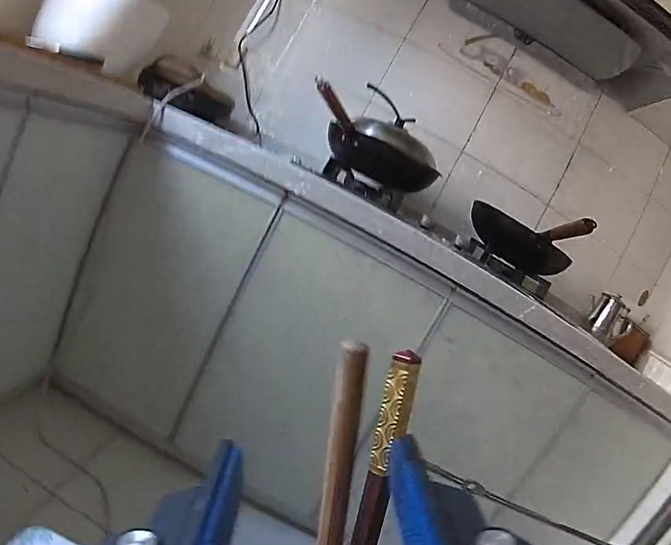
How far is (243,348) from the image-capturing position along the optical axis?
1017 millimetres

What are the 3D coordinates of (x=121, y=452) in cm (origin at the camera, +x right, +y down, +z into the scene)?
(-51.1, 42.0, 102.0)

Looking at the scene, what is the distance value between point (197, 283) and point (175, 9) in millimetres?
1077

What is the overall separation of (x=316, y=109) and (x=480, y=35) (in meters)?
0.589

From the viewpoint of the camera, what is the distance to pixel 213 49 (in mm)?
1455

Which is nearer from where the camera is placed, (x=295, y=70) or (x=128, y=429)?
(x=128, y=429)

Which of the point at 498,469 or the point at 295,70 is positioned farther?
the point at 295,70

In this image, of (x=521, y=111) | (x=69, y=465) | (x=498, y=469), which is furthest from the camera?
(x=521, y=111)

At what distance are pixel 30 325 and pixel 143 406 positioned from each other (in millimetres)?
336

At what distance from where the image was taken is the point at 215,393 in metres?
1.039

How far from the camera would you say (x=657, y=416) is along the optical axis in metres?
0.954

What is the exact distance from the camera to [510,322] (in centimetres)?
96.0

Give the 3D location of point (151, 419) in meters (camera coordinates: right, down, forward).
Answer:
(-0.441, 0.345, 1.066)

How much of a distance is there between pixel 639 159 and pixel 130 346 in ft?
5.403

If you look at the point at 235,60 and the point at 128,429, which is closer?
the point at 128,429

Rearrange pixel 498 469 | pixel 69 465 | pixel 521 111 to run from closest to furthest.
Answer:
pixel 69 465 → pixel 498 469 → pixel 521 111

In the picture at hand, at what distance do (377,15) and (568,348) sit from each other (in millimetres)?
1148

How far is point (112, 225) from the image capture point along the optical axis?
0.996 m

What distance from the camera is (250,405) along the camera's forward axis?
40.82 inches

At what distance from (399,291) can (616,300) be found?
72.5cm

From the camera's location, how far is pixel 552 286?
1.475 metres

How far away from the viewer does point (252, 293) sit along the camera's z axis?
99.7cm

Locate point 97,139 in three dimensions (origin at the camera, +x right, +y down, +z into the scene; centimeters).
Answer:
(-45.8, -27.1, 84.8)
